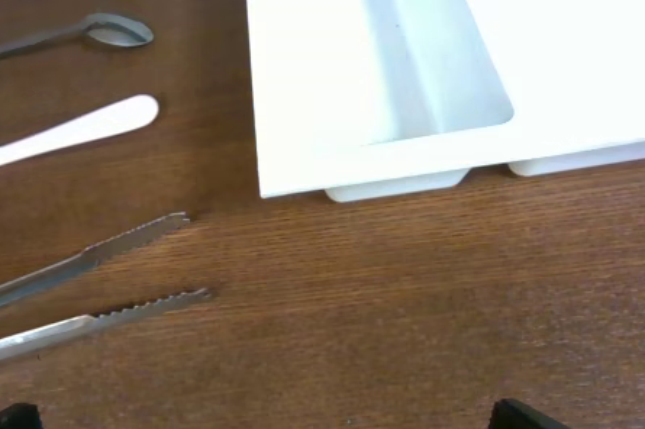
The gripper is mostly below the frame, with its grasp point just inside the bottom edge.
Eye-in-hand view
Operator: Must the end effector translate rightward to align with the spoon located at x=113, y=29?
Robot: No
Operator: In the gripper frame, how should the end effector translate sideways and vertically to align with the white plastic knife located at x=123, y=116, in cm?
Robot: In the gripper frame, pointing the fingers straight at the white plastic knife located at x=123, y=116 calls for a shift of 8 cm to the left and 3 cm up.
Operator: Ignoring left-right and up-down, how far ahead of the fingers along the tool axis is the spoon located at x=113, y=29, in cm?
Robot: Ignoring sideways offset, the spoon located at x=113, y=29 is ahead of the fingertips along the approach axis by 25 cm.
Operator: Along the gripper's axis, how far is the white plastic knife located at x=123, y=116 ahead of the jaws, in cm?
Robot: Along the gripper's pointing direction, the white plastic knife located at x=123, y=116 lies ahead of the fingertips by 19 cm.
